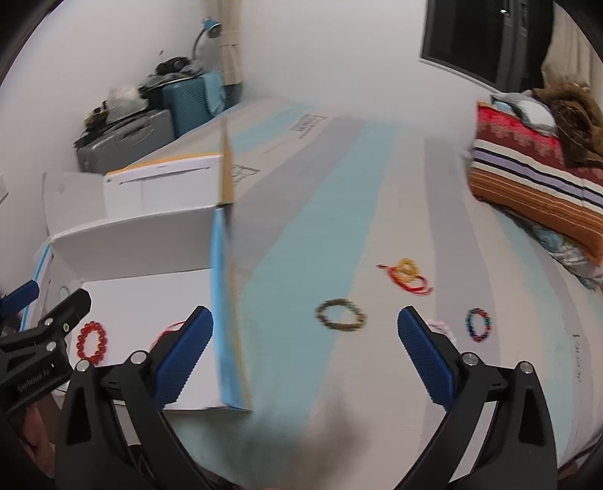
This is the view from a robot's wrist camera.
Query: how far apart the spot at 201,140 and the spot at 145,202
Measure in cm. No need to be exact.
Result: 46
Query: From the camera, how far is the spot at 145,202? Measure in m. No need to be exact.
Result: 0.43
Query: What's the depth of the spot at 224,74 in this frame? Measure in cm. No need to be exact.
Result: 94
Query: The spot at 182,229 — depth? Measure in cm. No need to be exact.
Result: 28
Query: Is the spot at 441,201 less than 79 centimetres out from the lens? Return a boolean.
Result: true
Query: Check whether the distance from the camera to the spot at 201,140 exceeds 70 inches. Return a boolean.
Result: false
